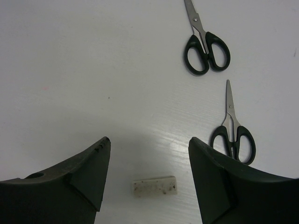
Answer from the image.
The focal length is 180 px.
- side offset the white eraser located at [154, 185]: right 6 mm
